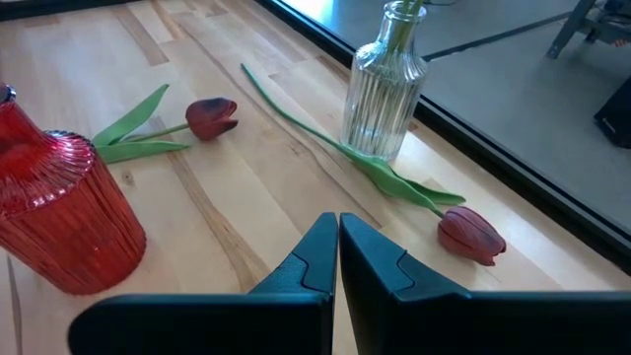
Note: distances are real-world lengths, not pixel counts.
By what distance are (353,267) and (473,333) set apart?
48mm

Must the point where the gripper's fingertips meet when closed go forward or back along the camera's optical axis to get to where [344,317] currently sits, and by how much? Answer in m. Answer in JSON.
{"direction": "forward", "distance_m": 0.093}

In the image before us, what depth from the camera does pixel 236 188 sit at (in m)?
0.265

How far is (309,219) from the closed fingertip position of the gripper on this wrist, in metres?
0.142

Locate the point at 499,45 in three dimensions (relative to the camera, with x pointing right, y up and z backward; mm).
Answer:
(1419, 978, -2414)

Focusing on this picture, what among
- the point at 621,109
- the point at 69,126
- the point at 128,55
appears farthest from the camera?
the point at 621,109

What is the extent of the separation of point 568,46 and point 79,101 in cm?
326.2

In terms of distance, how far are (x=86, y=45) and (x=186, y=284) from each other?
14.32 inches

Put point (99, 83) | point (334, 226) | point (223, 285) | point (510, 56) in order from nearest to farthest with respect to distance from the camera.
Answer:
1. point (334, 226)
2. point (223, 285)
3. point (99, 83)
4. point (510, 56)

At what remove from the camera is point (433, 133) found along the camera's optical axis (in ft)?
1.086

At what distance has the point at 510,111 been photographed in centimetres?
185.3

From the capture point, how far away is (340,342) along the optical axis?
192 millimetres

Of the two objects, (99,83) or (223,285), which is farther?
(99,83)

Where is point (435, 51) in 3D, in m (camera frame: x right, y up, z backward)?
(0.875, 0.878, -2.283)

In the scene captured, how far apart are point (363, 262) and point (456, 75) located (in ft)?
7.581

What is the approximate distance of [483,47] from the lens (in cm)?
237.0

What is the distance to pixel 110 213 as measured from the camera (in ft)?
0.586

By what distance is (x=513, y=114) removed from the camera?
183.3 cm

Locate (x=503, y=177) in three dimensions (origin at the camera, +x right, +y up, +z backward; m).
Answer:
(0.173, -0.003, -0.289)

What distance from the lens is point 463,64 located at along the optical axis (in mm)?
2180

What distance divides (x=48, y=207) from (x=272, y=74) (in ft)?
0.931

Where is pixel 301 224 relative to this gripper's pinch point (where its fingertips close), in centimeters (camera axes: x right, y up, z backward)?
(-2.0, -2.0, -13.7)

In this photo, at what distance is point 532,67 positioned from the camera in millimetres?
2226

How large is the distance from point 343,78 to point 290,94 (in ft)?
0.246

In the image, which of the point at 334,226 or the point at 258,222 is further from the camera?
the point at 258,222

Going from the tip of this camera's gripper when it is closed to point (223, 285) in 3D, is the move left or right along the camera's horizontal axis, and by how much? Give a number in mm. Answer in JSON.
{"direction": "left", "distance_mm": 70}
